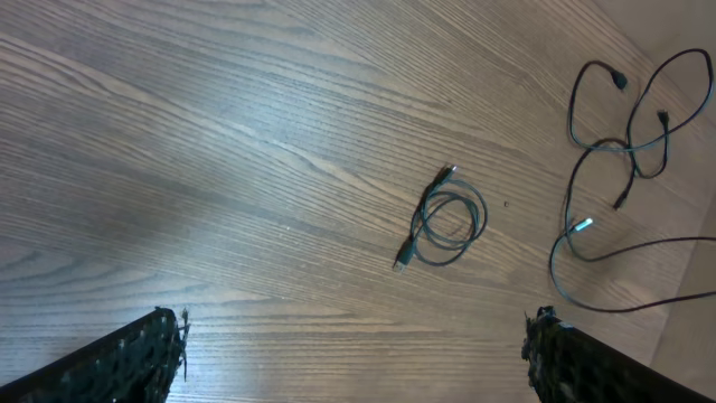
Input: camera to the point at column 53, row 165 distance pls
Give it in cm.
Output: Roughly 30.1 cm
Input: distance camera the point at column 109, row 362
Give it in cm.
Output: Roughly 7.0 cm
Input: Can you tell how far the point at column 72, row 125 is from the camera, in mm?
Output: Roughly 302 mm
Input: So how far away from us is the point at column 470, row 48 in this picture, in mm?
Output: Roughly 464 mm
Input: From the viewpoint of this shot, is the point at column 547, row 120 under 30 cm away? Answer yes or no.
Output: No
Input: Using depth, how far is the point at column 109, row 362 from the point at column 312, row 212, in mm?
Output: Roughly 338 mm
